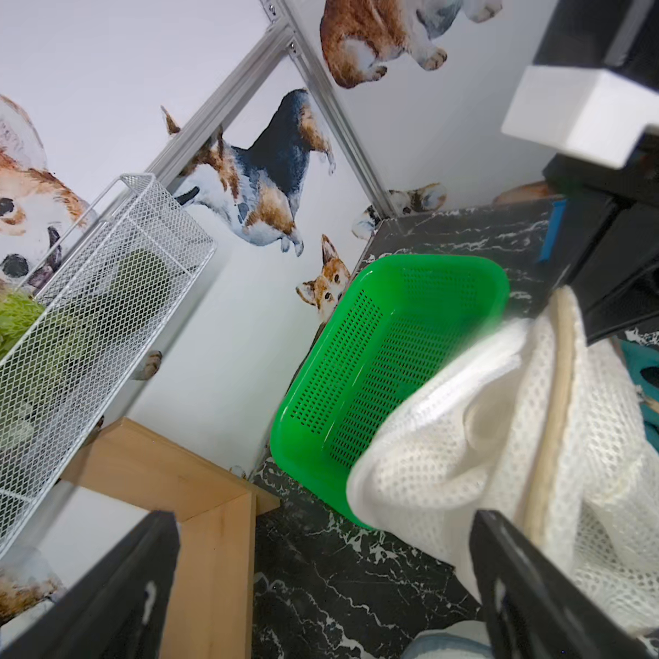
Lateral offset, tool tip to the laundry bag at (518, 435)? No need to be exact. 0.08 meters right
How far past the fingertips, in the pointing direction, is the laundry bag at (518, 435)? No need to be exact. roughly 0.05 meters
